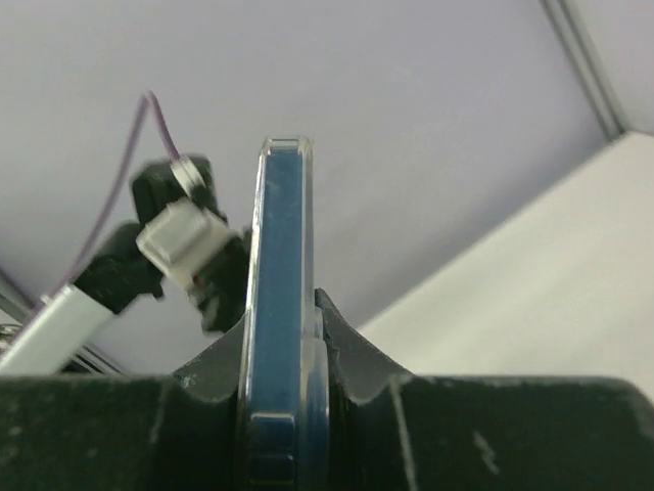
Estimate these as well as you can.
<question>Would the surface at (266,188) be farther from the viewpoint than the surface at (18,45)?</question>
<answer>no</answer>
<question>How much greater is the camera distance to the surface at (577,287) than to the blue-edged phone @ (282,225)?</question>
<answer>around 52.0 cm</answer>
<question>How far does the surface at (44,125) lie from the point of view of this shot?</question>
<answer>around 67.0 cm</answer>
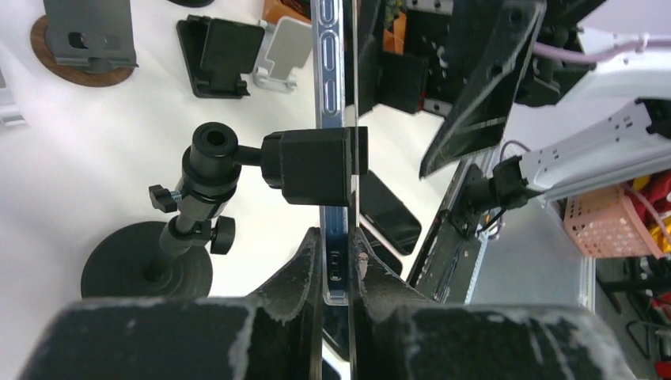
<question>Would the surface at (530,111) be farther from the viewpoint than the clamp @ (316,165)?</question>
<answer>yes</answer>
<question>How much greater is the camera distance to the surface at (536,262) than to the surface at (234,79)?</question>
<answer>around 37.4 cm</answer>
<question>How far does the surface at (435,298) lie from the point of view of this shot?</question>
<answer>around 58.0 cm</answer>
